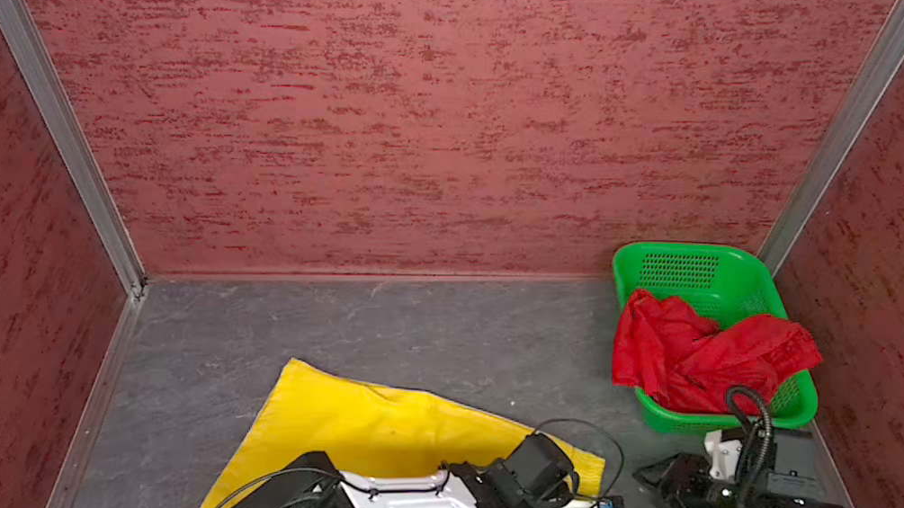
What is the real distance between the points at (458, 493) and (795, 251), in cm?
87.9
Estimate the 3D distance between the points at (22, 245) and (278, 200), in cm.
39.4
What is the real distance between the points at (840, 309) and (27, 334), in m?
1.248
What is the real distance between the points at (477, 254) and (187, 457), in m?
0.619
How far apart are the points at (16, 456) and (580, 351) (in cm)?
89.2
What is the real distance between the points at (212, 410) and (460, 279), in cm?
52.1
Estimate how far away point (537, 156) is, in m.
1.059
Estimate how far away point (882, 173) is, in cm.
95.5
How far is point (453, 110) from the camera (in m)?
0.996
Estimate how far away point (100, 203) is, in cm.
111.0
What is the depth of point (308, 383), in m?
1.043
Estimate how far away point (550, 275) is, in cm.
126.7
